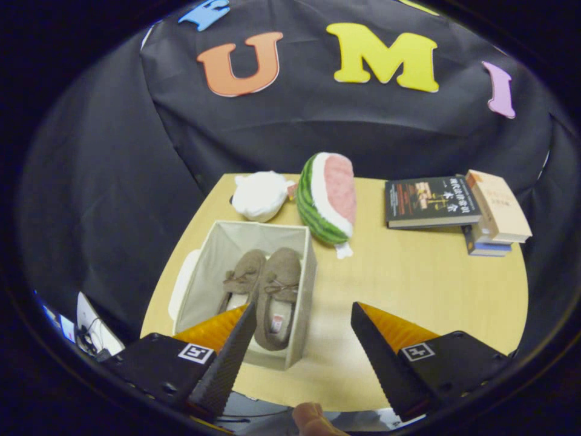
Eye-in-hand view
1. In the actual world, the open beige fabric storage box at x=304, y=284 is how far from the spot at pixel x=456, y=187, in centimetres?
51.0cm
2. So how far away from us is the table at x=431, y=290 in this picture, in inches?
13.0in
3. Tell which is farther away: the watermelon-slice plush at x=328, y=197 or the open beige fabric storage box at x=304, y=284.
the watermelon-slice plush
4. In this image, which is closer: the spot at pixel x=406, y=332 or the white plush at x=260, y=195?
the spot at pixel x=406, y=332
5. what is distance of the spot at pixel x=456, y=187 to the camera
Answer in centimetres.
39.4cm
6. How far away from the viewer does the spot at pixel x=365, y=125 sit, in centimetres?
56.8cm
